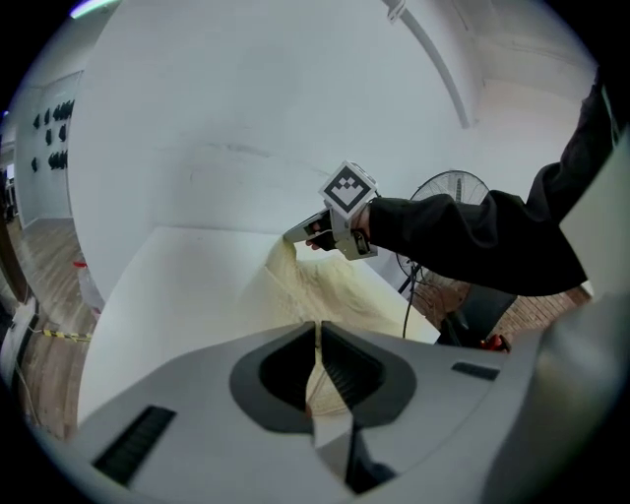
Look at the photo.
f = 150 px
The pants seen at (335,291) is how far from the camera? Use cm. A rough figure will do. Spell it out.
Thirty-seven centimetres

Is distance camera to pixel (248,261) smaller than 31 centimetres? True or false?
False

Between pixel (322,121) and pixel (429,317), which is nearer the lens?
Pixel (322,121)

